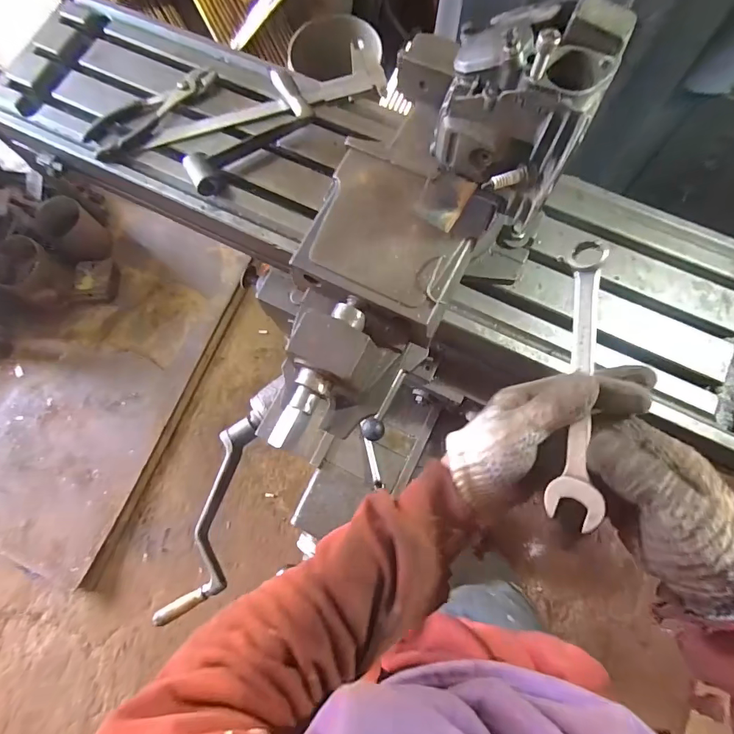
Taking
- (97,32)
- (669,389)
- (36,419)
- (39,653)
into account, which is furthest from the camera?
(36,419)

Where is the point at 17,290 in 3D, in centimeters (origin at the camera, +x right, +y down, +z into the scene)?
(-103.0, -22.6, 124.2)

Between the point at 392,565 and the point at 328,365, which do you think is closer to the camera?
the point at 392,565

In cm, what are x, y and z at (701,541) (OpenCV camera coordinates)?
(19.8, 10.3, 24.9)

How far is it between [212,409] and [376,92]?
1107 millimetres

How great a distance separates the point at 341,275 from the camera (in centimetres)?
36.1

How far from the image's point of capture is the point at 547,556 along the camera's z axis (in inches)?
47.53

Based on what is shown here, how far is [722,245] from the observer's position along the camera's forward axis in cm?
49.7

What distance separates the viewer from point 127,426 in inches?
52.02

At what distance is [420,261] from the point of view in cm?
36.2

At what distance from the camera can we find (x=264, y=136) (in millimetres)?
555

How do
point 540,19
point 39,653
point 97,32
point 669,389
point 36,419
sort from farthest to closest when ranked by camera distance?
point 36,419 > point 39,653 > point 97,32 > point 669,389 > point 540,19

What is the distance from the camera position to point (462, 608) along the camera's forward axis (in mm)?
569

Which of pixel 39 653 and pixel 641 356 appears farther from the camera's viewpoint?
pixel 39 653

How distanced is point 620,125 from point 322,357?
24.86 inches

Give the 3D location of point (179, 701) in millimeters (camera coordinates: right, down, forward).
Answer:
(-114, 203, 255)

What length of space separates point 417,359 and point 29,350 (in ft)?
4.493

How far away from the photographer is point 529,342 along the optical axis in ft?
1.620

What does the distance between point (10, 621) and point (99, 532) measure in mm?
300

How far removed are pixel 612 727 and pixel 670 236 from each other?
1.692 feet

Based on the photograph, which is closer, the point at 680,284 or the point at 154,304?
the point at 680,284

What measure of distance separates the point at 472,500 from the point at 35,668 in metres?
1.427

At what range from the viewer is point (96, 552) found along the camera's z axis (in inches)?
47.43
